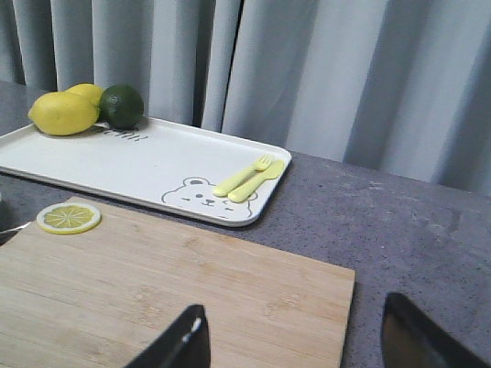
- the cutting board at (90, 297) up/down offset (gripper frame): 13 centimetres down
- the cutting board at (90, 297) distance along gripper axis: 23 centimetres
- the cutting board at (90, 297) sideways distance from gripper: 17 centimetres to the left
